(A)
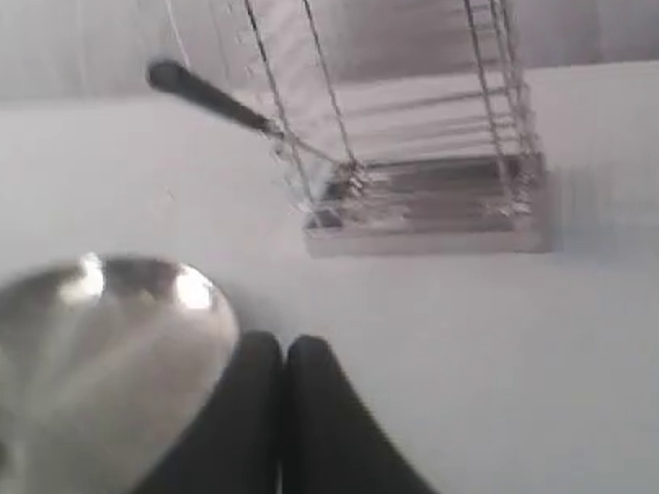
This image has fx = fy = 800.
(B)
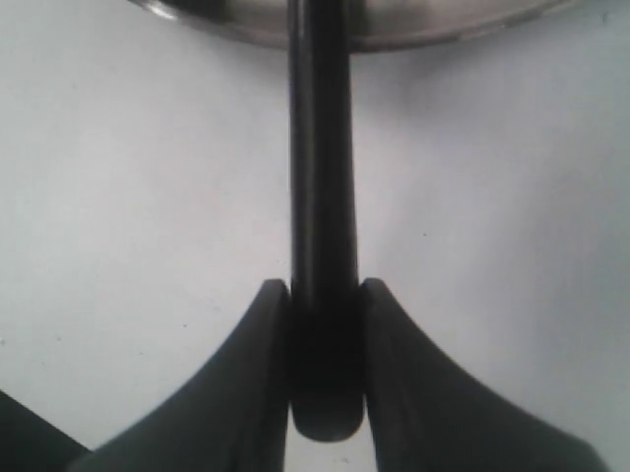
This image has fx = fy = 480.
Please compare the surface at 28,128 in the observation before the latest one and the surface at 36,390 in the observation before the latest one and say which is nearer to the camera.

the surface at 36,390 in the observation before the latest one

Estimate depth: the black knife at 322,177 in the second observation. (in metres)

~0.105 metres

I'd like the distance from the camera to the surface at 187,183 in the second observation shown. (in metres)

~0.156 metres

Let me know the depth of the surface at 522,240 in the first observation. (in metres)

~0.481 metres

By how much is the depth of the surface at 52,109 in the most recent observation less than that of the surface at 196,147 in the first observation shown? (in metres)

0.590 metres

